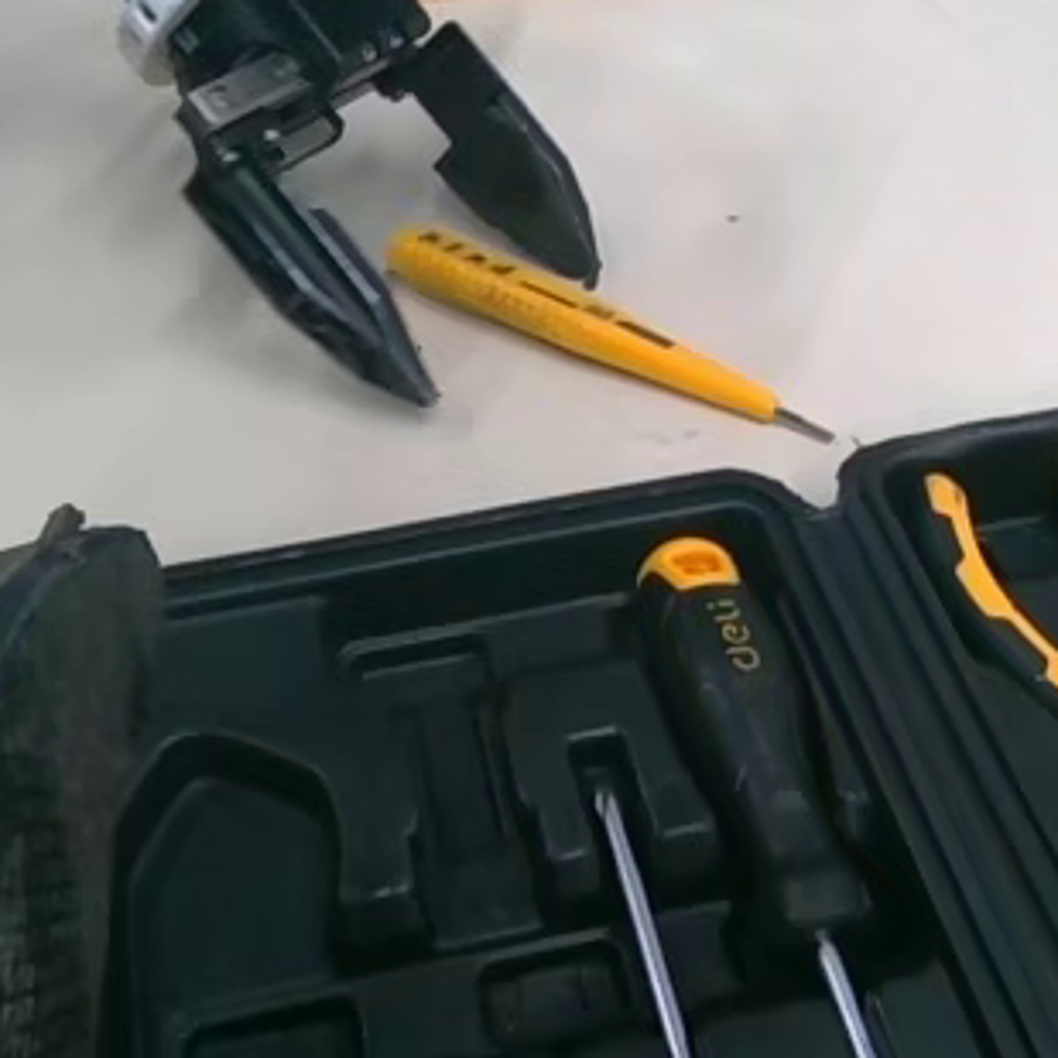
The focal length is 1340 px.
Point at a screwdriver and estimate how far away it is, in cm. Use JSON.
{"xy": [720, 652], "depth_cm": 24.2}
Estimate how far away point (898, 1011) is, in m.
0.20
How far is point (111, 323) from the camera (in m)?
0.33
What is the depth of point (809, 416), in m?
0.30
